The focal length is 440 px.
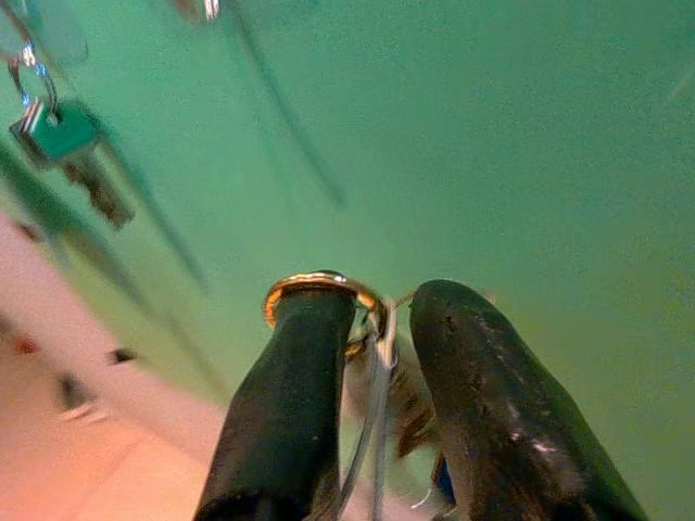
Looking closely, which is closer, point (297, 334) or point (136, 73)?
point (297, 334)

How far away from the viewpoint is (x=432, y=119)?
9.5 cm

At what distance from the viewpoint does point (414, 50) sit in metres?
0.09

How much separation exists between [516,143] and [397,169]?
0.097 feet

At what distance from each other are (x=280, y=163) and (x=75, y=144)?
0.09 meters

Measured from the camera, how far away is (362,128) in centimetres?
10.6

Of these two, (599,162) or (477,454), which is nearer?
(477,454)

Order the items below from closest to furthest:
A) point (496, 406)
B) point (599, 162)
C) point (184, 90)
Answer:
point (496, 406)
point (599, 162)
point (184, 90)

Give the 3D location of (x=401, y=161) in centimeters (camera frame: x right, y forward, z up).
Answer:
(1.4, 10.7, 2.3)

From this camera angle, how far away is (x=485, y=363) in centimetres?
6.7

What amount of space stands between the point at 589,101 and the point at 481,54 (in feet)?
0.07

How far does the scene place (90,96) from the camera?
0.15 metres

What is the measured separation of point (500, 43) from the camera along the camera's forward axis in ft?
0.26

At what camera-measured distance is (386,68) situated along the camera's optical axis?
3.66 inches

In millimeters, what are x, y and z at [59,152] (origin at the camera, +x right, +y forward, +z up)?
(-104, 159, 37)

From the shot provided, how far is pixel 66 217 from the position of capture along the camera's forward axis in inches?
9.79

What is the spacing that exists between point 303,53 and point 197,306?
0.562ft
